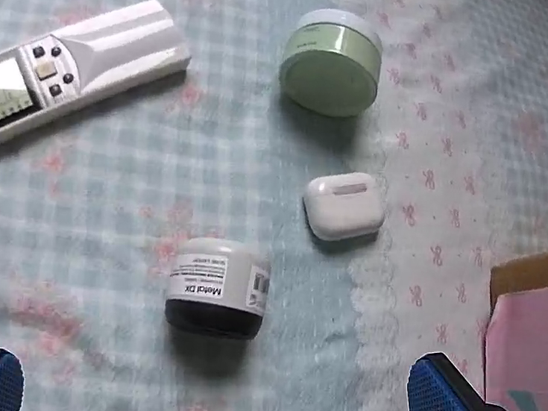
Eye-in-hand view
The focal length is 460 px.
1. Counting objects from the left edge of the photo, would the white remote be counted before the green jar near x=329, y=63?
yes
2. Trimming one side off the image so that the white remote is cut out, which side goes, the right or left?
left
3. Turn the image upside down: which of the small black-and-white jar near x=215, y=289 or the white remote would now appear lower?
the white remote
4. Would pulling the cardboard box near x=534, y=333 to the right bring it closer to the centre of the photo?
no
